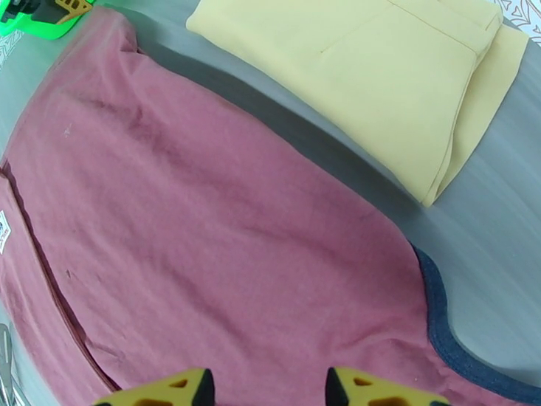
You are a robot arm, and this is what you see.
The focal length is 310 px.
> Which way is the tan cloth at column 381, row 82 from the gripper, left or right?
right
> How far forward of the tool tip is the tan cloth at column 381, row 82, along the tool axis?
roughly 13.7 centimetres
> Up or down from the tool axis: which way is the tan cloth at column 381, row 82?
up
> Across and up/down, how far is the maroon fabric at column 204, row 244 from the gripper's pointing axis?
5.1 centimetres to the left / 2.3 centimetres down
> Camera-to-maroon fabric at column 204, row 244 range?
roughly 21.2 centimetres
